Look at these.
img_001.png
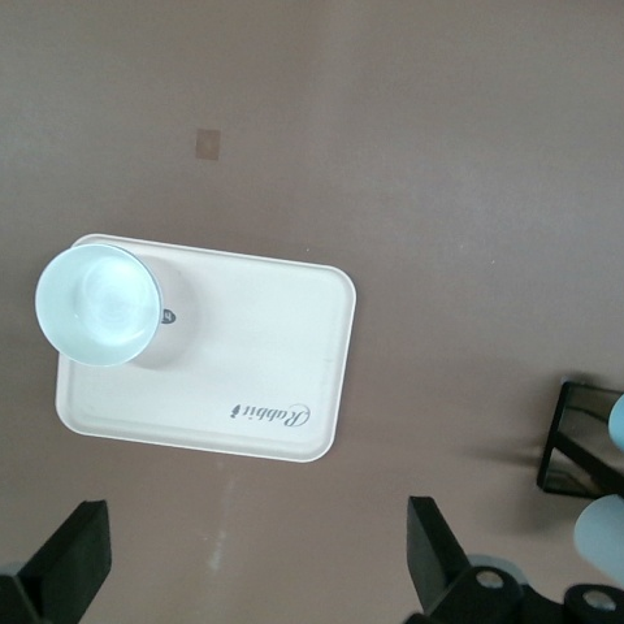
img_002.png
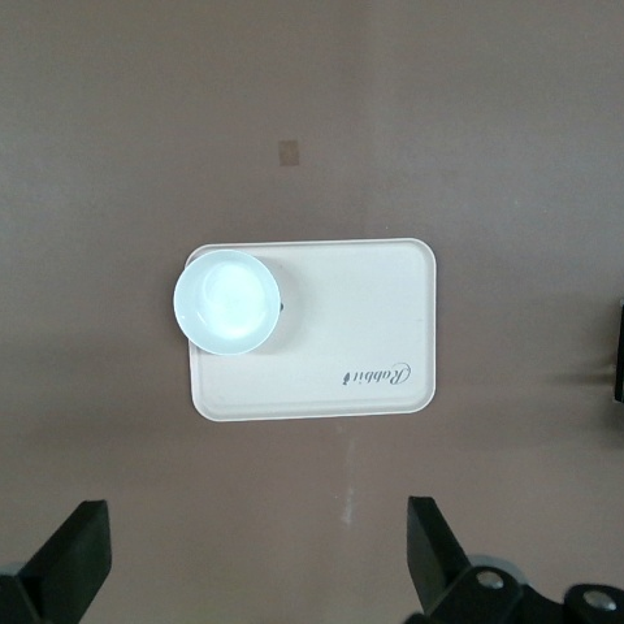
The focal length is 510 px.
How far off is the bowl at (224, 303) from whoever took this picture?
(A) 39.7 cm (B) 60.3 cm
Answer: B
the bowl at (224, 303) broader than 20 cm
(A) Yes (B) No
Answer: B
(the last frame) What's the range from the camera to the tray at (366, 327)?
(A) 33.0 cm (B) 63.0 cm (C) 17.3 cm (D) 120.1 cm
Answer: B
